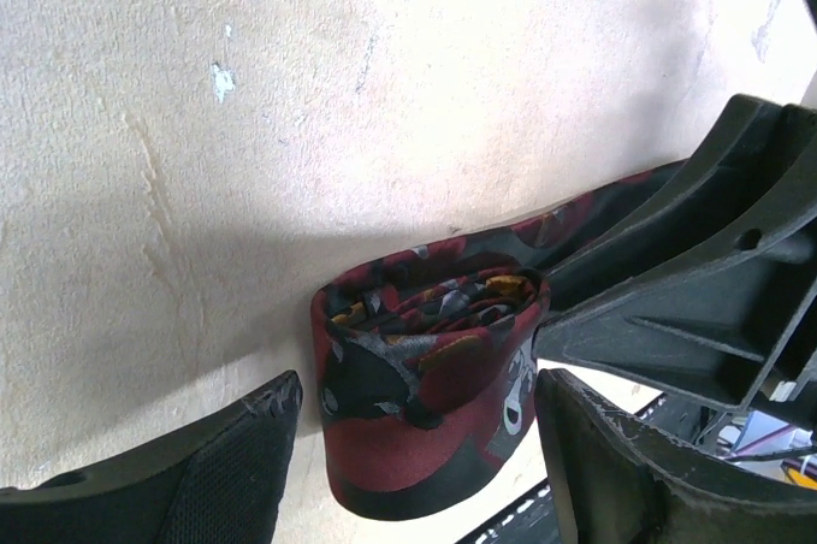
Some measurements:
Please find the distance between the coil at (431, 397) and the gripper's fingertips. I need it in cm. Format: JSON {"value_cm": 0.7}
